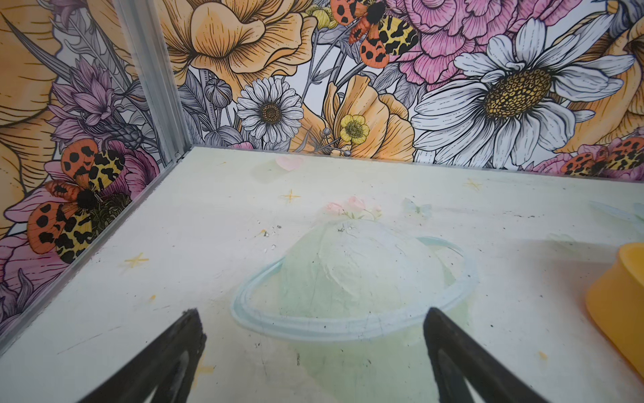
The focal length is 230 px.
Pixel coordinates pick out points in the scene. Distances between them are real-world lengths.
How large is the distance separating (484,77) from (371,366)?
455 mm

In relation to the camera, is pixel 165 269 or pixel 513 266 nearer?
pixel 165 269

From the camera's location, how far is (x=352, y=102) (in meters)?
0.43

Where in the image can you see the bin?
[620,296]

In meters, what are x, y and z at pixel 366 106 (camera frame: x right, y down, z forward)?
(0.097, -0.157, 0.427)

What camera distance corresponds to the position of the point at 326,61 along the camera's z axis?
0.39 m

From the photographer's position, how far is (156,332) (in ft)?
0.64

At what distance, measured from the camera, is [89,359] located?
178mm

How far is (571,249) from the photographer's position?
12.06 inches

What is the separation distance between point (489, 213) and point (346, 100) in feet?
0.97

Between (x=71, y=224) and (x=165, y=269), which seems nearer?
(x=165, y=269)

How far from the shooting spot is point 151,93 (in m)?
0.40

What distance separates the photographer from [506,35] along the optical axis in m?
0.36

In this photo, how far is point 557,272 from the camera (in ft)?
0.90

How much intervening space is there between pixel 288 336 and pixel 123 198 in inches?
13.69

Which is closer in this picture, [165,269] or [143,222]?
[165,269]

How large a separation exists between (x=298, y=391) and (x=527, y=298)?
25.6cm

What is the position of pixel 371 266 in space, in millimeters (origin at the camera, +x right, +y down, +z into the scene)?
(66, 77, 264)
